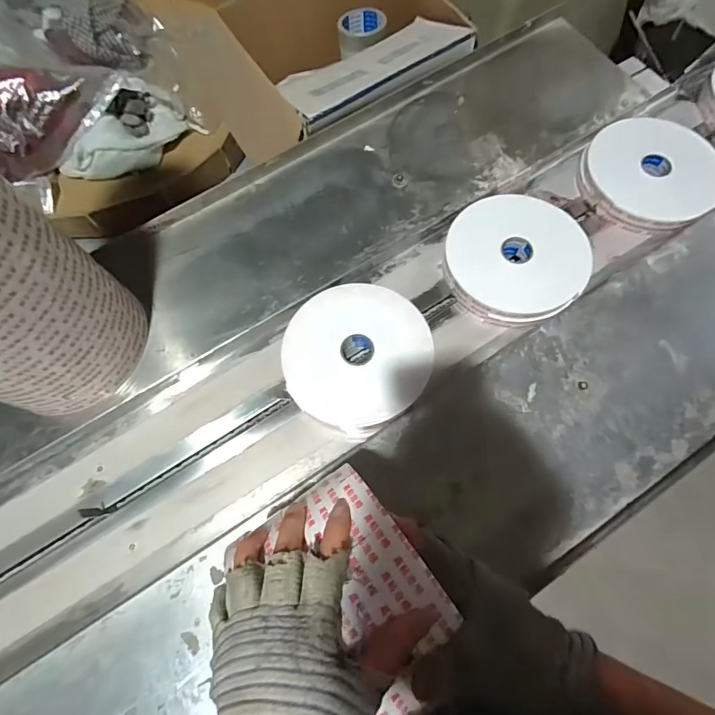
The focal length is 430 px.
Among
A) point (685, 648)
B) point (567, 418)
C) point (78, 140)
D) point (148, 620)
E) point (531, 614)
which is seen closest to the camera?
point (531, 614)

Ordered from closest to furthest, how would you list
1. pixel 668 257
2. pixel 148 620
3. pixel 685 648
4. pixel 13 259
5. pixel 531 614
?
pixel 531 614
pixel 13 259
pixel 148 620
pixel 668 257
pixel 685 648

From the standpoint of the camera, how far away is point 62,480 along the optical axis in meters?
0.501

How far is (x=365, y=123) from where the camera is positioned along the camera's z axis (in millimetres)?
642

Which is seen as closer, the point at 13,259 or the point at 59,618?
the point at 13,259

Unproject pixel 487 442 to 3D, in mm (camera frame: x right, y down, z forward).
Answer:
(146, 96, 481)

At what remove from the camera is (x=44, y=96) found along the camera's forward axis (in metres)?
0.778

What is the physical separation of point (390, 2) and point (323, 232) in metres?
0.526

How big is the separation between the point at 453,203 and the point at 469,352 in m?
0.217

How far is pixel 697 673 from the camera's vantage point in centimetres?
113.1

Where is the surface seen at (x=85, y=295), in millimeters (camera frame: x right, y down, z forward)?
(-277, -63, 435)

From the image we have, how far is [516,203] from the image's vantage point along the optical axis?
1.887 feet

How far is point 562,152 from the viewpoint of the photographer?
62.6 centimetres

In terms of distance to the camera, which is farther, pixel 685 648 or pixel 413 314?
pixel 685 648

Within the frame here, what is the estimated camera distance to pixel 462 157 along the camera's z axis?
24.47 inches

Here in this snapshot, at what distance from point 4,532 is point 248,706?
1.430ft

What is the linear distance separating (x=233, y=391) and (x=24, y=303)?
0.779 ft

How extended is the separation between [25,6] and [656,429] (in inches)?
57.54

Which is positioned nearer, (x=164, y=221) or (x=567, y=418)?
(x=567, y=418)

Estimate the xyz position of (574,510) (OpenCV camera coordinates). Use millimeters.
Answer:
(229, 161, 450)

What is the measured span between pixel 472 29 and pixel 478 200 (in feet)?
0.882

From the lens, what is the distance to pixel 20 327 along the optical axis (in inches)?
14.77

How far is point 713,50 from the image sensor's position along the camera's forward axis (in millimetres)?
667
